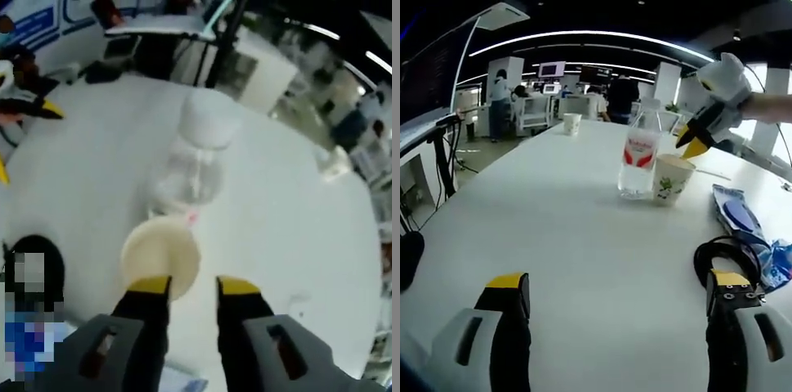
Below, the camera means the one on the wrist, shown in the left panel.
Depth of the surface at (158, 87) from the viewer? 14 inches
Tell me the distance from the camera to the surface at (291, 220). 11 inches
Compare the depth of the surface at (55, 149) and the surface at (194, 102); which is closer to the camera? the surface at (194, 102)
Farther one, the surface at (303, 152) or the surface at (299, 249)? the surface at (303, 152)
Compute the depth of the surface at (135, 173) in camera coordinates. 10 inches
